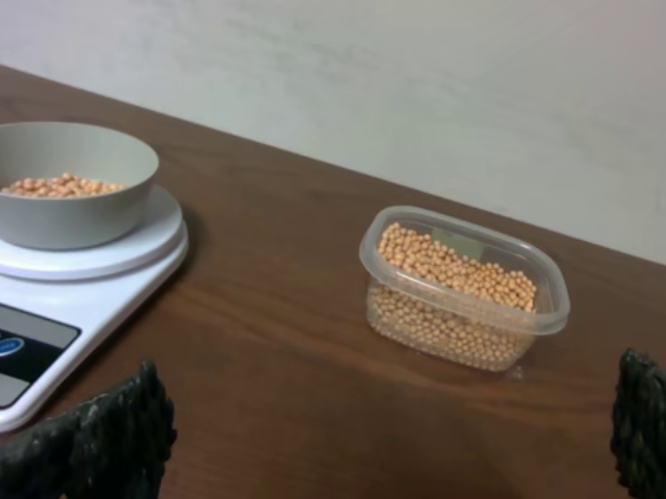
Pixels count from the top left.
- L/R offset from the jaws to the white digital scale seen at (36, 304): 21.0 cm left
- L/R offset from the jaws to the bowl seen at (3, 154): 26.9 cm left
- forward fingertip travel left to the white digital scale: 15.8 cm
- the bowl seen at (3, 154) distance from lens: 31.4 cm
